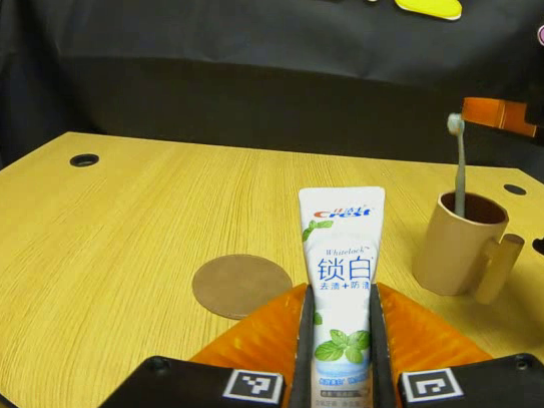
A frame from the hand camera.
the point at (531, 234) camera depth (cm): 36.5
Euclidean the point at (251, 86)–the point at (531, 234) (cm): 55.0
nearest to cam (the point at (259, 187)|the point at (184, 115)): point at (259, 187)
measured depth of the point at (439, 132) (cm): 58.3
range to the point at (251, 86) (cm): 54.2
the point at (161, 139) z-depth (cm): 60.0
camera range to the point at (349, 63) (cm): 51.5
